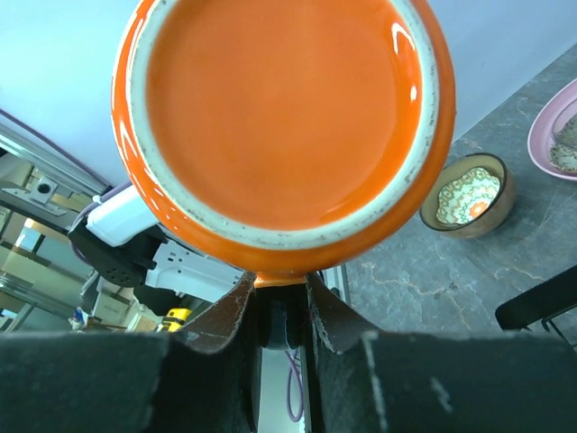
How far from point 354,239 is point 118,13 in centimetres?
67.2

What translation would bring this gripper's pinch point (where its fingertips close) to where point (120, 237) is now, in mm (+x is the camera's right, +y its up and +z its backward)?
(-222, -7, -323)

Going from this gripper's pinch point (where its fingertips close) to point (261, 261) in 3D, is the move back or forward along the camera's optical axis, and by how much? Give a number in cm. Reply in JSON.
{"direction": "back", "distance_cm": 6.5}

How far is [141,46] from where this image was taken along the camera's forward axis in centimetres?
8.2

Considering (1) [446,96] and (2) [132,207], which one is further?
(2) [132,207]

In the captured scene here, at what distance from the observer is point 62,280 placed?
12.183 ft

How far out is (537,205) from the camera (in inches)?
17.95

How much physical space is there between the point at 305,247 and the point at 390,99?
43 mm

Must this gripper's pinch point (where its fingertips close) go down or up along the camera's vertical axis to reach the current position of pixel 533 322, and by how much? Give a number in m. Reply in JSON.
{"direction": "down", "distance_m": 0.087}

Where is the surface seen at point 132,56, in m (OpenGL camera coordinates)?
(-0.036, 0.038, -0.082)

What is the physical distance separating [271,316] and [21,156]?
84.8cm

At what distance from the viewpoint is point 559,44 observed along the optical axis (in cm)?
57.9

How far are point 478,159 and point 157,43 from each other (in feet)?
1.708

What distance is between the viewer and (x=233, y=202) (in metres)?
0.084

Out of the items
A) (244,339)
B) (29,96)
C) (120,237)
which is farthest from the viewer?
(29,96)

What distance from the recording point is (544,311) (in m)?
0.348

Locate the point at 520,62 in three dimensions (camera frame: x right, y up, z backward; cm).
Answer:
(41.4, 27.4, -61.9)

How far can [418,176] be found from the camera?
3.28 inches

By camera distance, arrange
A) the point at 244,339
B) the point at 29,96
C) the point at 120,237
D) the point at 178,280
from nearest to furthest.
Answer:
1. the point at 244,339
2. the point at 120,237
3. the point at 178,280
4. the point at 29,96

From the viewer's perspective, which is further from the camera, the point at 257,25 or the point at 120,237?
the point at 120,237

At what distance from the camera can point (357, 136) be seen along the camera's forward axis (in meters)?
0.086

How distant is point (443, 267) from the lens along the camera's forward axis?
525 millimetres

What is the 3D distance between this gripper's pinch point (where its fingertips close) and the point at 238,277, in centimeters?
42.3

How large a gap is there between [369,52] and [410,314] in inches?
19.76

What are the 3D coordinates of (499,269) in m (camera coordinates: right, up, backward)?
(0.274, -0.067, -0.450)

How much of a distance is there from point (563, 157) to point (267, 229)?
1.684 ft
